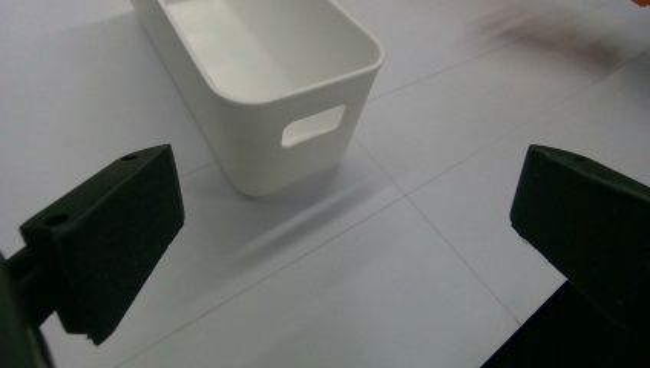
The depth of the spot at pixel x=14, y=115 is 23.7 centimeters.
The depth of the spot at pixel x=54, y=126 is 23.6 centimeters.
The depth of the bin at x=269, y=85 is 28.8 centimeters.
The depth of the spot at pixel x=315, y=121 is 26.5 centimeters.
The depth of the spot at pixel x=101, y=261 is 6.1 centimeters.
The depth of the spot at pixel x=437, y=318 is 19.8 centimeters.
